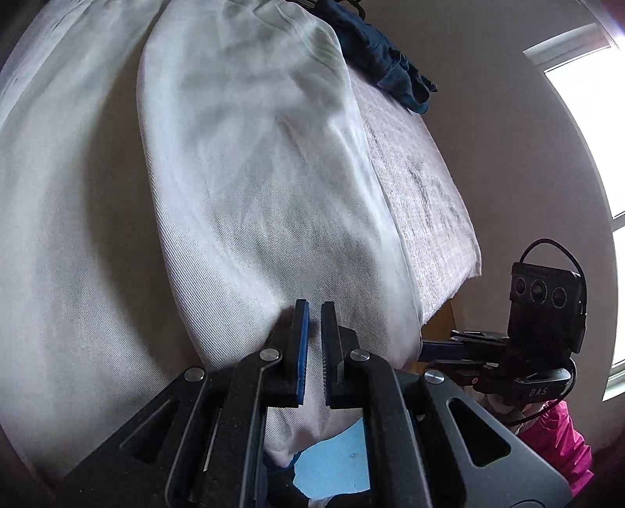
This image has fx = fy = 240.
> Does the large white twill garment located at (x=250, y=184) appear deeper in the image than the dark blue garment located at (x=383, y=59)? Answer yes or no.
no
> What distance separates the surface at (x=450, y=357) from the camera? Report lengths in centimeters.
17.6 centimetres
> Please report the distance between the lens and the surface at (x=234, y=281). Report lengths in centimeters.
9.8 centimetres
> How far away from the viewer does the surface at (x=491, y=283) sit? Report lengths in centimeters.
83.1 centimetres
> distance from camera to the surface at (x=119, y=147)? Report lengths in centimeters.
8.7 centimetres
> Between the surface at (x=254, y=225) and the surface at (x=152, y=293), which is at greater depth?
the surface at (x=254, y=225)
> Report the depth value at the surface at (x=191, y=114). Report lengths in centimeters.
10.3 centimetres
